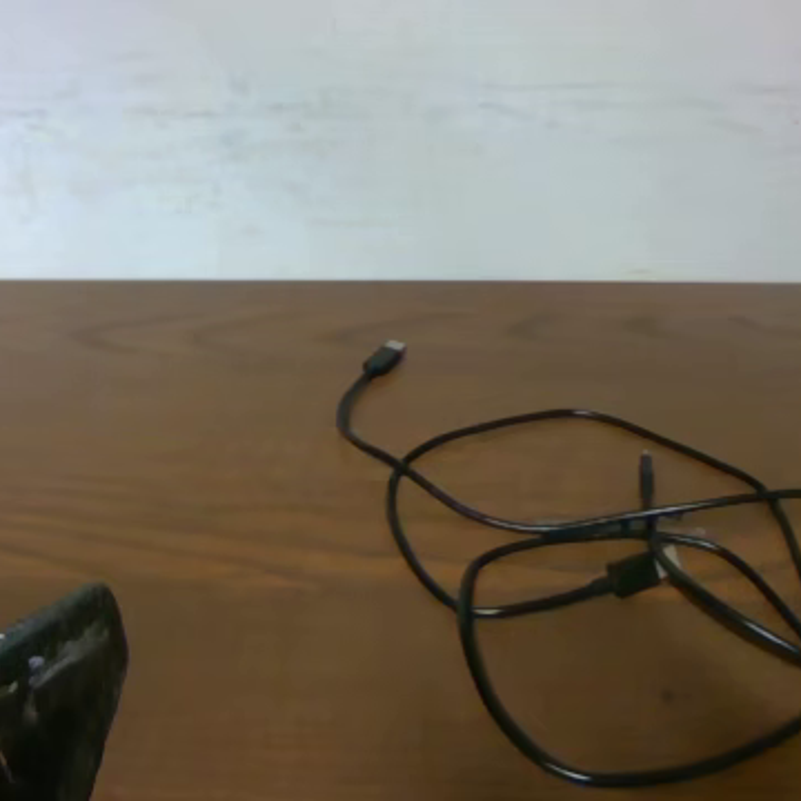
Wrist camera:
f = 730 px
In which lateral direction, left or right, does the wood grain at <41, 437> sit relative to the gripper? left
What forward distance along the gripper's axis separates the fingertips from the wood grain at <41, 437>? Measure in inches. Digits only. 12.1
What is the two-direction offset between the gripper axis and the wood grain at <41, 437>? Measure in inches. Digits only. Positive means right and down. [-10.2, 5.1]
